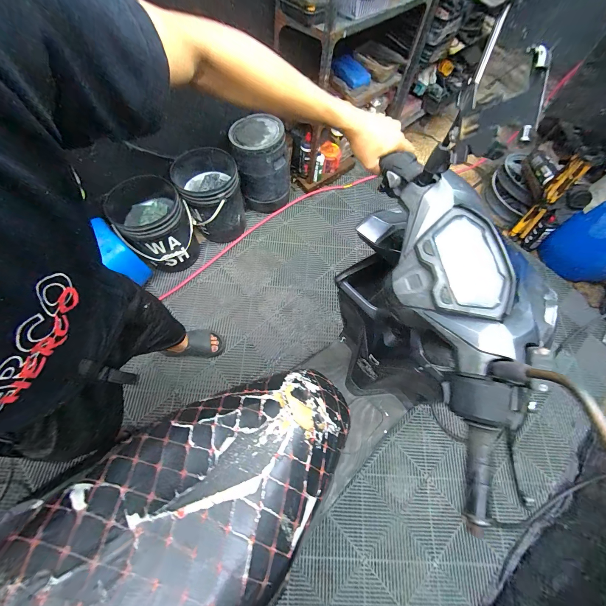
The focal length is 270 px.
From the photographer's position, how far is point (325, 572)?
1022 millimetres

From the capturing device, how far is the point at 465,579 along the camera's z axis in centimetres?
103.8

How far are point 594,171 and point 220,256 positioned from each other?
1919 mm

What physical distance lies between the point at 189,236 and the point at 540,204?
1.818m

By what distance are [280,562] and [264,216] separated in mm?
1491

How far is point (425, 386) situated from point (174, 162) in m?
1.419

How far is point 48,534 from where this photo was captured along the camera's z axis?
0.388 meters

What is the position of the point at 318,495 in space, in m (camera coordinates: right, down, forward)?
(0.030, 0.371, 0.522)

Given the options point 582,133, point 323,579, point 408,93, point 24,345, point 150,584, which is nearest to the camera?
point 24,345

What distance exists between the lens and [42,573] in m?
0.360

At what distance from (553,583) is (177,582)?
1257mm

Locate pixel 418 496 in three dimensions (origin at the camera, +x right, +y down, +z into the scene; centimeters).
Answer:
(48.1, 80.7, 113.2)

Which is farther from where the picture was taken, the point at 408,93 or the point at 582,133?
the point at 408,93

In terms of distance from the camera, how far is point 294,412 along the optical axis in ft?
1.745

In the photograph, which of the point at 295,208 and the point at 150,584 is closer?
the point at 150,584

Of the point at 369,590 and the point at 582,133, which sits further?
the point at 582,133

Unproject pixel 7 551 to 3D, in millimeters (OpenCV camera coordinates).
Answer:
(-407, 342, 374)

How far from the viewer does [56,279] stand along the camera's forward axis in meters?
0.229

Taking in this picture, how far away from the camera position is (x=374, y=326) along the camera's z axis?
29.45 inches

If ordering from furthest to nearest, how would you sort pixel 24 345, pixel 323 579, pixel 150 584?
pixel 323 579
pixel 150 584
pixel 24 345

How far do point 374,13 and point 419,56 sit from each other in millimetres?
596

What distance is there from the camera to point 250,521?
442mm

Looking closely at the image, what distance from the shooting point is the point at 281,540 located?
0.459 meters
